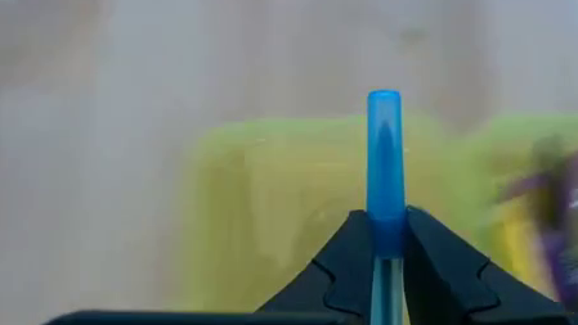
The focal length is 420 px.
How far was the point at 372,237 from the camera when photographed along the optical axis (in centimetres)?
8.9

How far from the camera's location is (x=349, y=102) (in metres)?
0.245

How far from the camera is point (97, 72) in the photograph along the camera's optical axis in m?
0.237

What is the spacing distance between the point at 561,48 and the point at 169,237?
0.276 metres

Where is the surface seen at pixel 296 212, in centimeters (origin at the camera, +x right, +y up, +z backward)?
(0.5, -2.7, -22.9)

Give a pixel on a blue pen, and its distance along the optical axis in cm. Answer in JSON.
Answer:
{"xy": [385, 166], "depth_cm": 9.9}

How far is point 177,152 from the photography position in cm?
23.1

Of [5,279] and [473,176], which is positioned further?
[473,176]

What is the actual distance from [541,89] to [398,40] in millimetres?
101

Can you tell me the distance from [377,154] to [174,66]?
173 mm

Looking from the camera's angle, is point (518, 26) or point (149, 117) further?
point (518, 26)

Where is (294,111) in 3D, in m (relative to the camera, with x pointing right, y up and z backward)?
(0.003, 0.030, -0.241)

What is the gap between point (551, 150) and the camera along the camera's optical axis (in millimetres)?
245

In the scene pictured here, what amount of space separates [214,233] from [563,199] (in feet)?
0.671

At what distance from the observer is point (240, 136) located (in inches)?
9.23

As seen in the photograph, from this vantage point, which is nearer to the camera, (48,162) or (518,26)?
(48,162)

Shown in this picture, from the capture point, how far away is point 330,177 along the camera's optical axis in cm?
23.4

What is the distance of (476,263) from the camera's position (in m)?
0.070
